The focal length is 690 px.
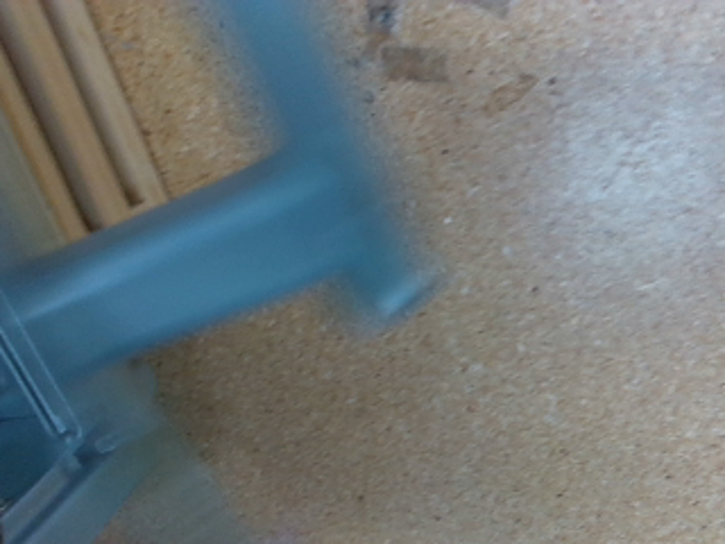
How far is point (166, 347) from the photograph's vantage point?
33.0 centimetres

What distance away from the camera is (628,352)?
0.269 metres

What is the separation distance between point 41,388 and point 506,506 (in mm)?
205

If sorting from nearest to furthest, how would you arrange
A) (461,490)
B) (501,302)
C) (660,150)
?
(660,150) < (501,302) < (461,490)

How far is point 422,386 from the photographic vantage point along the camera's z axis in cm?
30.1

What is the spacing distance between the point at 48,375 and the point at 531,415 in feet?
0.612

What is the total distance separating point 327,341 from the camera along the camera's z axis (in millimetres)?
303

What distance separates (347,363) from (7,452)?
0.134m

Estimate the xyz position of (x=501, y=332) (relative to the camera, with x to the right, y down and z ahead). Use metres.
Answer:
(0.051, 0.025, 0.278)

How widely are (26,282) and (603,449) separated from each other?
9.04 inches

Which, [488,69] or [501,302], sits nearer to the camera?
[488,69]

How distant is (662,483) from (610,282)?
9.8 cm

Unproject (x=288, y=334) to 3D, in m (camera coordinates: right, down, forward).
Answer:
(-0.038, 0.028, 0.307)

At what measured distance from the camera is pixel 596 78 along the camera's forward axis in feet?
0.744

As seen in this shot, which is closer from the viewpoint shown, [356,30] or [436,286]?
[356,30]

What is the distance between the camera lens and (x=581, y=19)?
220 mm

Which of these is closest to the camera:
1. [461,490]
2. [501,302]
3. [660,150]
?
[660,150]

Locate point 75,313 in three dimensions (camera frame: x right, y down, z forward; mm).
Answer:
(-93, 14, 218)

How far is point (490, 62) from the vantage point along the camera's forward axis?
0.233 metres

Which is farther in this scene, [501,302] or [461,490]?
[461,490]

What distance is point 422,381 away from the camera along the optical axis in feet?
0.984

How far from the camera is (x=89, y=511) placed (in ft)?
0.744
